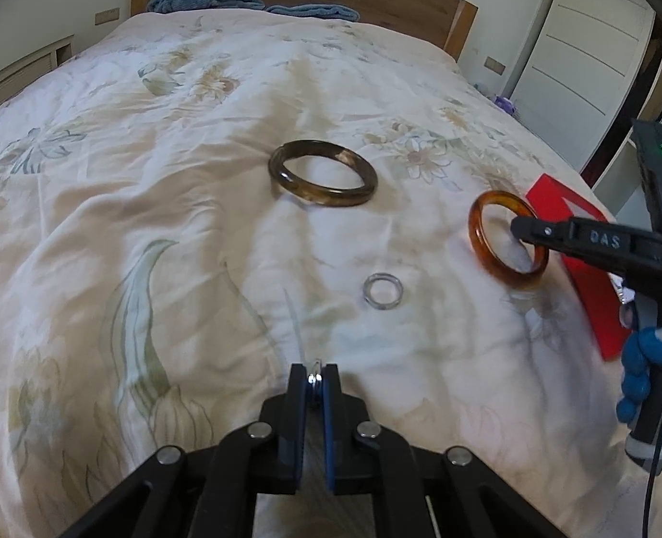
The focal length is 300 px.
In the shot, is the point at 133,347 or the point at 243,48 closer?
the point at 133,347

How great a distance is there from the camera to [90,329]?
0.288ft

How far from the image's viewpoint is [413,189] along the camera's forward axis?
225 mm

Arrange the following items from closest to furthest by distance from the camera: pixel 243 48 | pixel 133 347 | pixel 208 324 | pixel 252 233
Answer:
pixel 133 347 < pixel 208 324 < pixel 252 233 < pixel 243 48

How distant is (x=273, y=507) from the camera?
81mm

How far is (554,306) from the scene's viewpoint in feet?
0.61

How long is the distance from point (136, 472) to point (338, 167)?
0.21m

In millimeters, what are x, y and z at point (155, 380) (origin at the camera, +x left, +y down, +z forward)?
(67, 41, 92)

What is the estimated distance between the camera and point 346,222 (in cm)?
17.9

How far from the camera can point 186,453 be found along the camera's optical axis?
57 millimetres

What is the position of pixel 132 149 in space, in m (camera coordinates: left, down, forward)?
(0.144, -0.093, 0.169)

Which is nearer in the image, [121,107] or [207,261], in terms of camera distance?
[207,261]

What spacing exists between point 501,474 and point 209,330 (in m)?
0.16

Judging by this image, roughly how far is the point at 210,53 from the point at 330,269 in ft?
1.78

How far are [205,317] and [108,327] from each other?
1.72 inches

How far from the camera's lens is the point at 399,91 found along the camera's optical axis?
0.43 m

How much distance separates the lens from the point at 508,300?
0.17 m
